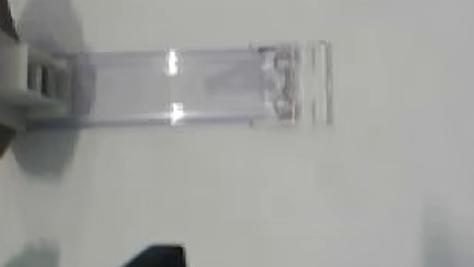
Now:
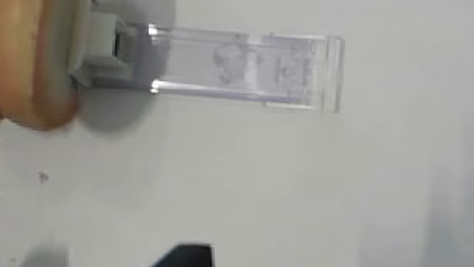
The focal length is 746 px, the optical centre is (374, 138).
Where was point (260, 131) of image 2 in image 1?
out of view
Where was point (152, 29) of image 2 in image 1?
out of view
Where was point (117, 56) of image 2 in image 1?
out of view
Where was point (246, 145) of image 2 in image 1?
out of view
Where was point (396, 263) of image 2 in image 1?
out of view
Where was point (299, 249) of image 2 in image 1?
out of view
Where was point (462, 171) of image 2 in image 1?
out of view
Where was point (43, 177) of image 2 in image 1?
out of view
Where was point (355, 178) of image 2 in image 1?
out of view
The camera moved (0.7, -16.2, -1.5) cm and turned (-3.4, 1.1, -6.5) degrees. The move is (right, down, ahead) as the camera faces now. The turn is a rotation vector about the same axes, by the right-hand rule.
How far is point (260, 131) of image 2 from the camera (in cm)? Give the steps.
Match in image 1: out of view, so can't triangulate
Depth ≈ 37.2 cm
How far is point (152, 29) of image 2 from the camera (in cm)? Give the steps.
Match in image 1: out of view, so can't triangulate
Depth ≈ 37.6 cm
